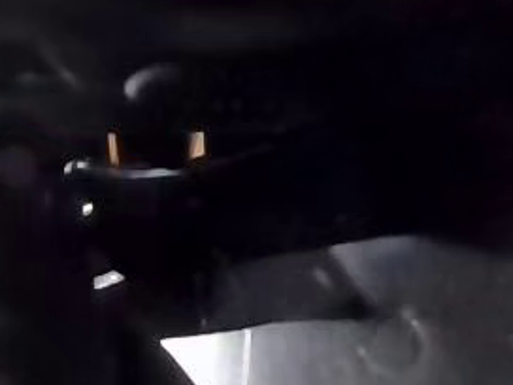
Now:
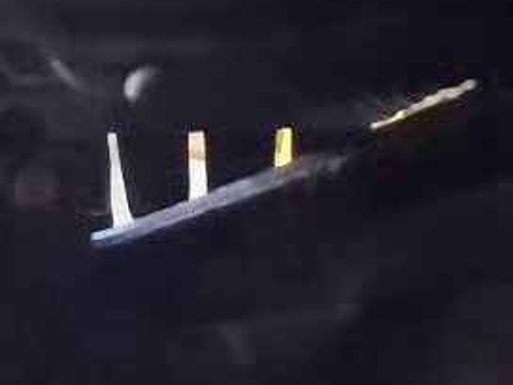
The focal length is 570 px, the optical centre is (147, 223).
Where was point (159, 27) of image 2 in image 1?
on the gripper
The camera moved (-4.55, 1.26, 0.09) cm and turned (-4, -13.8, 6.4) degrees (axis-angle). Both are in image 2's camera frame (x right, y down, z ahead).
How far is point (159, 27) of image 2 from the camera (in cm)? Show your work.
Match in image 1: it moves with the camera, so can't triangulate
Depth by eye ≈ 5.0 cm
